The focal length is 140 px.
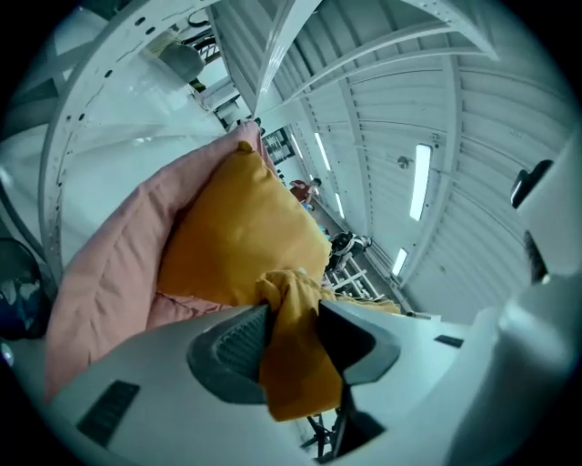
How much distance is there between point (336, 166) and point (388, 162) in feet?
7.370

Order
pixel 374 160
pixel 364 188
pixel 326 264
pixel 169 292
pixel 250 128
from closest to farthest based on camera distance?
pixel 169 292 → pixel 250 128 → pixel 326 264 → pixel 374 160 → pixel 364 188

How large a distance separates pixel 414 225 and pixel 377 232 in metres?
1.703

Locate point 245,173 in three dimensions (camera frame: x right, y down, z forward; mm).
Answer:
(-90, -122, 254)

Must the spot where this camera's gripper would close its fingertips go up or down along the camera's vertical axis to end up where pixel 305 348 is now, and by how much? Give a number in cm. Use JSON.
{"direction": "down", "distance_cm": 2.9}

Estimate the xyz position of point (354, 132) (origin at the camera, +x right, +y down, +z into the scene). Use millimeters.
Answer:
(1271, -2053, 2257)

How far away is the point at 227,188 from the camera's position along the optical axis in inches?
9.57

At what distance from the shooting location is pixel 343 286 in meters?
4.139

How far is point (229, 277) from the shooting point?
260 mm

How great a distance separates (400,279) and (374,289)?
2.913 ft

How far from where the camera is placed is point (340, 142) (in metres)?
3.169

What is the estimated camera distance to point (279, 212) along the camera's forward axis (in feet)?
1.030

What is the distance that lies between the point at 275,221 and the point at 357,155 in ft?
10.527

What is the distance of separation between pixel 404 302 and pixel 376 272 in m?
1.329

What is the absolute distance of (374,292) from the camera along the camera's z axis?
11.993ft

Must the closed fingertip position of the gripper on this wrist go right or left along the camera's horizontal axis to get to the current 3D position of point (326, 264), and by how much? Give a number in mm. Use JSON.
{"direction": "right", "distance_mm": 121}

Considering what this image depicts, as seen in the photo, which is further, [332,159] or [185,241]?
[332,159]

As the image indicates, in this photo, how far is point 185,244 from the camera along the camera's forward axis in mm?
218

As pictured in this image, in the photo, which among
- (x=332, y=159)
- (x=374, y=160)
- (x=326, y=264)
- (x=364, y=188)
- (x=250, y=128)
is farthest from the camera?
(x=332, y=159)

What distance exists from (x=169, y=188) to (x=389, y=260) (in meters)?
4.868

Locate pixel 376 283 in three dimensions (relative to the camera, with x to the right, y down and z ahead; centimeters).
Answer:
(284.2, 163.4, 398.6)

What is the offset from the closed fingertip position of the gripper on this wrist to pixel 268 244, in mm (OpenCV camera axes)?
(-58, -31, 193)

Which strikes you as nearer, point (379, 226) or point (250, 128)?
point (250, 128)

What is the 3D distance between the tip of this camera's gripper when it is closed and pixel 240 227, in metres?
0.194

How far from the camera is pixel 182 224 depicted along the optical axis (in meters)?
0.220

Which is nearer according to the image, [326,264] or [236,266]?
[236,266]

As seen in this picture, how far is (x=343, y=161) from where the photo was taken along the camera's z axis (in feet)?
11.918
